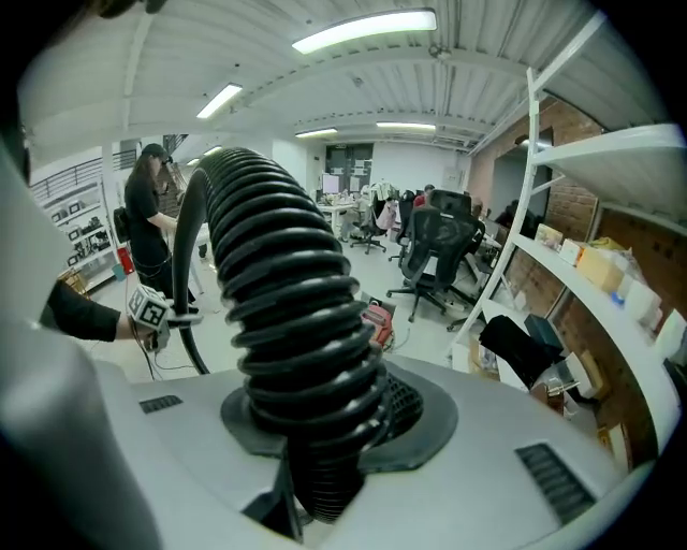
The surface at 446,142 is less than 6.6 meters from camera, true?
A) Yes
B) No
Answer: A
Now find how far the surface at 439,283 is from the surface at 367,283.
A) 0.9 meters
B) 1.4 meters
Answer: A
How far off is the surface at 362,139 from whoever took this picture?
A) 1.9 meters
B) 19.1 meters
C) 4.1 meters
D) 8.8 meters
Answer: C
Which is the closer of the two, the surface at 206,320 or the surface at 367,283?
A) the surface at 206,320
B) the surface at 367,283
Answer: A
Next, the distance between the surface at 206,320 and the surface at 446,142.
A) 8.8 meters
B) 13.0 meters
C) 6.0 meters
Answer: C
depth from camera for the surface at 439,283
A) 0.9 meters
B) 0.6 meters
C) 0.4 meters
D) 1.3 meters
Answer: D
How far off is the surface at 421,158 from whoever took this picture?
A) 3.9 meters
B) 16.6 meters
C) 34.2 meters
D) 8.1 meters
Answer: A
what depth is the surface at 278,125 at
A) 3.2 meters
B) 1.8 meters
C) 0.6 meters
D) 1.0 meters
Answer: A
